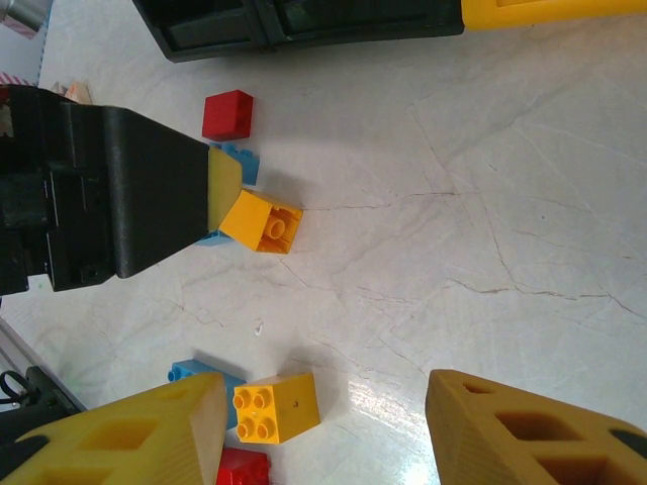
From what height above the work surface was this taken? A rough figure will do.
around 21cm
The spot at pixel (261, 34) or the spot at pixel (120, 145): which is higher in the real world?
the spot at pixel (120, 145)
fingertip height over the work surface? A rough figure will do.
around 13cm
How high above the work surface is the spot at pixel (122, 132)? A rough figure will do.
around 14cm
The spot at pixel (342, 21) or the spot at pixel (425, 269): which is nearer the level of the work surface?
the spot at pixel (425, 269)
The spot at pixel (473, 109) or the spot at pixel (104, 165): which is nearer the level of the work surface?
the spot at pixel (473, 109)
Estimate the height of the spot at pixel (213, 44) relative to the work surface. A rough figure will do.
around 3cm
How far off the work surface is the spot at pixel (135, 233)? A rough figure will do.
around 13cm
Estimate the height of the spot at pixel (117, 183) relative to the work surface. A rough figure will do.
around 14cm
